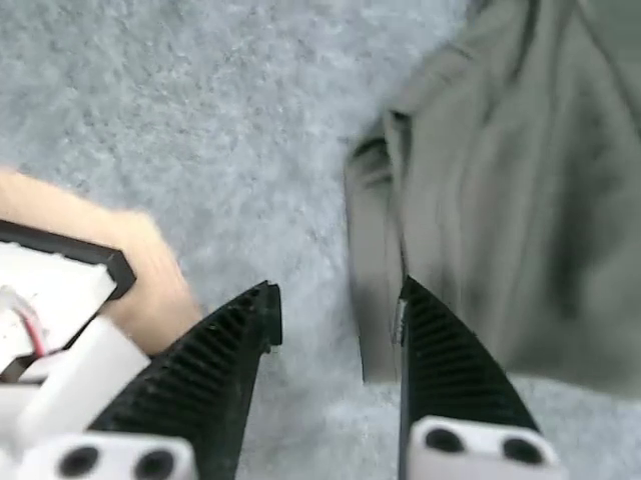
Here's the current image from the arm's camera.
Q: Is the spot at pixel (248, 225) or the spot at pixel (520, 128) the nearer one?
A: the spot at pixel (520, 128)
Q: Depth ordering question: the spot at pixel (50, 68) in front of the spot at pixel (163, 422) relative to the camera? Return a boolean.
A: false
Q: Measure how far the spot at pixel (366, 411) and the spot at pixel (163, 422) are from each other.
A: 0.121m
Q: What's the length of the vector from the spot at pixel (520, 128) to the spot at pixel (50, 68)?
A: 0.133m
